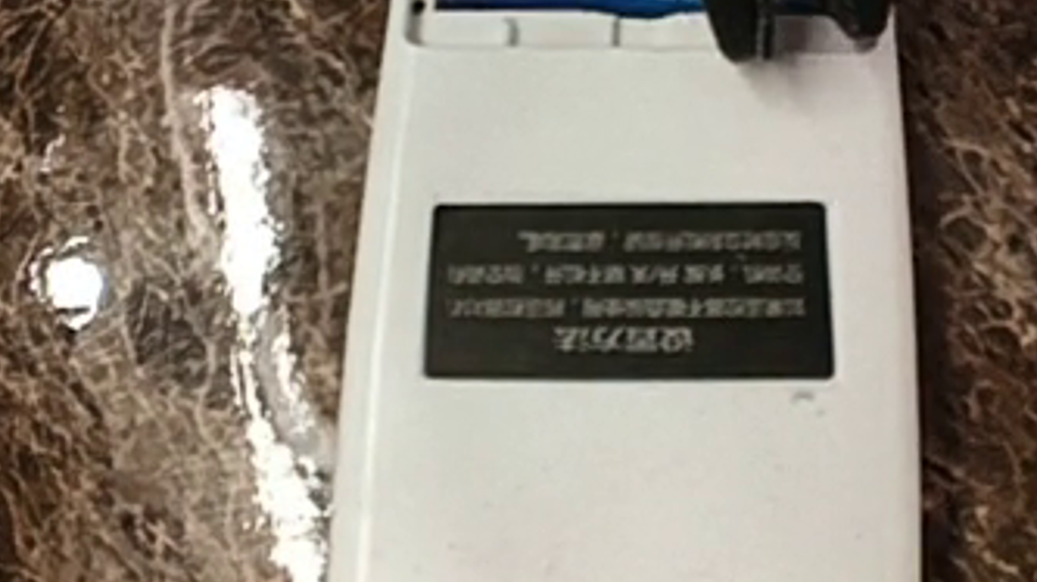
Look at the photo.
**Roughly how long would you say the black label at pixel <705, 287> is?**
approximately 3.6 cm

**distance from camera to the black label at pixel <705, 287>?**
approximately 9.6 cm

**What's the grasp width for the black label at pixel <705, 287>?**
approximately 1.6 cm

